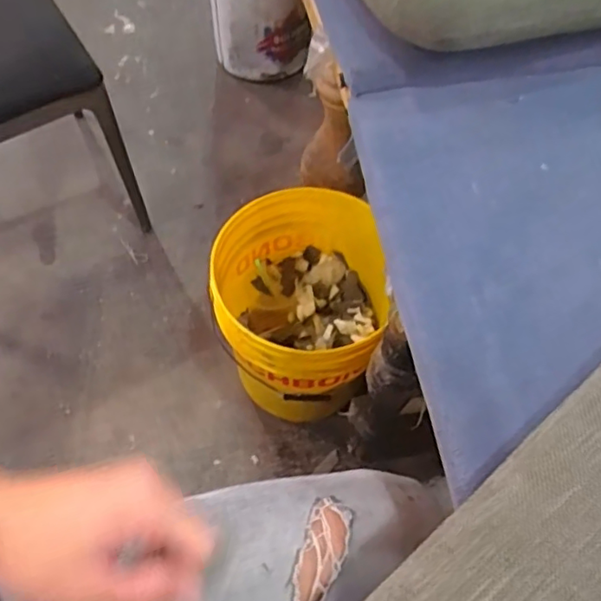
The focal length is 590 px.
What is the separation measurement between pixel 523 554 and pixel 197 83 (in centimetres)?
160.8

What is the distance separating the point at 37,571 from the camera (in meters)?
0.302

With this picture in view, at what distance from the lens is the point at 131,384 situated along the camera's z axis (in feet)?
3.946

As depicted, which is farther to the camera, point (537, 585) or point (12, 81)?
point (12, 81)

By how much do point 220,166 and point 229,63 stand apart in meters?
0.371

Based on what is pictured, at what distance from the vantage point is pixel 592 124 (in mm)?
571

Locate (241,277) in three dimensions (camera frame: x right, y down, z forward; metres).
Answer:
(-0.112, -0.043, 1.111)

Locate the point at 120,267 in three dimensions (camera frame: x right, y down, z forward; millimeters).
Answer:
(-407, -76, 1333)

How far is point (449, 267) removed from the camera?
47.9 centimetres

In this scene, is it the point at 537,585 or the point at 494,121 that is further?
the point at 494,121

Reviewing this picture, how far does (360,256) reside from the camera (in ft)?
3.734

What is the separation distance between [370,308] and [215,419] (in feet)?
1.239

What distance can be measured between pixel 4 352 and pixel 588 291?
1164mm

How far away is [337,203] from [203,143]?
612mm

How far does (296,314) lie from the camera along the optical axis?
1.075m

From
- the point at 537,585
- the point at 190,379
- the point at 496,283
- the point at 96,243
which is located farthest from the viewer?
the point at 96,243

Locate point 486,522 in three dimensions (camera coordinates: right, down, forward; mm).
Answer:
(101, 121, 320)

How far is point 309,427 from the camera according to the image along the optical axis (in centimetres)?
116.0

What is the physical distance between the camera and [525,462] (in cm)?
34.2

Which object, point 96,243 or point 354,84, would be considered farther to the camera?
point 96,243

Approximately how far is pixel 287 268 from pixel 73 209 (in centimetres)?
61.4

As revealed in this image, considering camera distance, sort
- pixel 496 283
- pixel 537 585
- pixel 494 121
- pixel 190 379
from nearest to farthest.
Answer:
pixel 537 585 < pixel 496 283 < pixel 494 121 < pixel 190 379

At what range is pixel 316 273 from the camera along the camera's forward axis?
3.724 ft
